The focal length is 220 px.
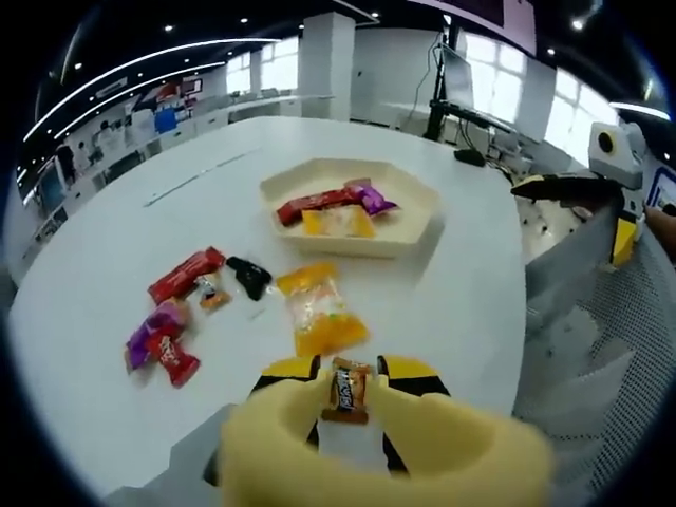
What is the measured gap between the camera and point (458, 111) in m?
0.56

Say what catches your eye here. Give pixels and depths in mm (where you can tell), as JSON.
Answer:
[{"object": "red bar", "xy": [185, 275], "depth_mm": 163}, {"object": "white table", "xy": [453, 306], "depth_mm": 172}, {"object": "grey mesh chair", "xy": [592, 349]}, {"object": "large yellow snack packet", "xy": [319, 312], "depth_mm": 147}, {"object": "cream hexagonal tray", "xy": [348, 248], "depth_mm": 190}]

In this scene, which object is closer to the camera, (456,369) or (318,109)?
(456,369)

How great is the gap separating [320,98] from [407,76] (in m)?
1.90

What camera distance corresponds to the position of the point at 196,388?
108 millimetres

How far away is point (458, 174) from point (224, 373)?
495 millimetres

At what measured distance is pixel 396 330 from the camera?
0.513 feet

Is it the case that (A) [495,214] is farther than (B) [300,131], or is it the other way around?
(B) [300,131]

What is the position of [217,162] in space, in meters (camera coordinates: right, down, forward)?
(-0.300, -0.219, 0.415)

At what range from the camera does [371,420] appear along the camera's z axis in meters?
0.11

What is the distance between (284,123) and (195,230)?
27.93 inches

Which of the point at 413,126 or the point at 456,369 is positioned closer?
the point at 456,369

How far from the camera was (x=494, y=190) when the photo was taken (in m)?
0.37

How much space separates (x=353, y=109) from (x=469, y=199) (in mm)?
5043

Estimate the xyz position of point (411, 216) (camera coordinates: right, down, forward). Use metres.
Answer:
(0.077, -0.050, 0.259)

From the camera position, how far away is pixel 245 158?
0.42 metres

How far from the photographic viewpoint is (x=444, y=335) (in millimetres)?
152

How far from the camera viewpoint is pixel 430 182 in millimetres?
354
